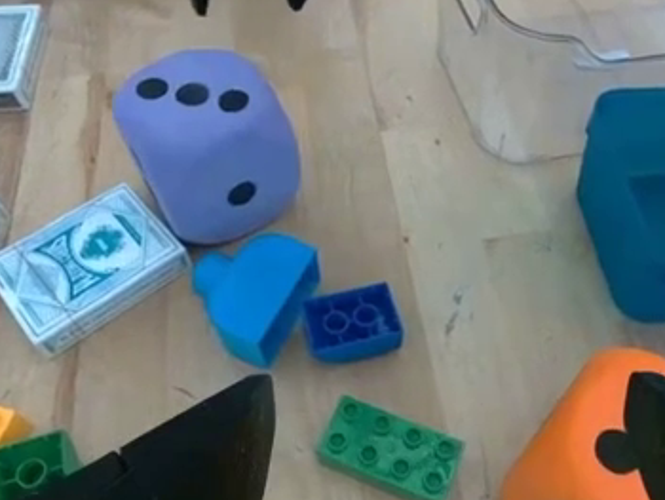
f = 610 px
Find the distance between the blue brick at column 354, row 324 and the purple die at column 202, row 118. It's about 13.1cm.
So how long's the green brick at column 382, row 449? I make the green brick at column 382, row 449 about 6.3cm.
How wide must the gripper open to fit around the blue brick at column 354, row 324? Roughly 4.9cm.
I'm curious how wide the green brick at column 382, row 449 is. Roughly 3.3cm.
